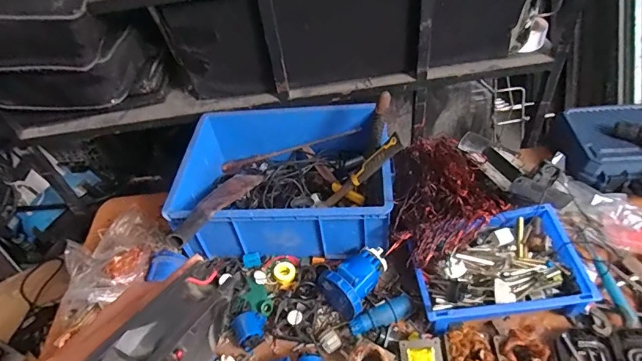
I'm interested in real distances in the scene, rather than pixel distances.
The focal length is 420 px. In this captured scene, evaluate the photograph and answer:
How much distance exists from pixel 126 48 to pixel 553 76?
44.86 inches

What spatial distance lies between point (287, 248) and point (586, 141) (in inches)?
30.11

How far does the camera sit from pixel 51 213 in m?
1.485

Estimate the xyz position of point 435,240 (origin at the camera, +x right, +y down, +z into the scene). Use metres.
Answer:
(0.233, 0.121, 0.847)

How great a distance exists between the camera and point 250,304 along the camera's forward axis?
886mm

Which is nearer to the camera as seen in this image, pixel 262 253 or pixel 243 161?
pixel 262 253

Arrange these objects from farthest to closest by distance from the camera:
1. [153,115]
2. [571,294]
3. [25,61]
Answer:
[153,115]
[25,61]
[571,294]

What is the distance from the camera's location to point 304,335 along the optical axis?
837mm

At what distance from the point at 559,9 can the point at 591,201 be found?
482 mm

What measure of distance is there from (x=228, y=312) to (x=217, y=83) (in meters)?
0.599

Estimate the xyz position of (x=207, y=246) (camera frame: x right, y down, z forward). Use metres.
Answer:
(-0.253, 0.148, 0.928)

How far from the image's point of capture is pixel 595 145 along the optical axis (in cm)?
100.3

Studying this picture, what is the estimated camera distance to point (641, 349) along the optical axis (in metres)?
0.753

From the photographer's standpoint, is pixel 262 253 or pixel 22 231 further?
pixel 22 231

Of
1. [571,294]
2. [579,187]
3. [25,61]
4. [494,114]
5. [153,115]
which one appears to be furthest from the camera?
[494,114]

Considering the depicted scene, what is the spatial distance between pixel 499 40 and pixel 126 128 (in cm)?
101.7

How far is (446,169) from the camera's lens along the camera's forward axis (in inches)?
33.34

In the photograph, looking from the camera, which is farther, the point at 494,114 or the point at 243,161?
the point at 494,114

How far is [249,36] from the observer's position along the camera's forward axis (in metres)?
1.012

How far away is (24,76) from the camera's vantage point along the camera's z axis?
2.959 feet

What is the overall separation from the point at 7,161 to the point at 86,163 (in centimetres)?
32.8

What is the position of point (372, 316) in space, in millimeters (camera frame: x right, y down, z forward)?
(101, 270, 827)

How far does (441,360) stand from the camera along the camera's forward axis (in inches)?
29.30
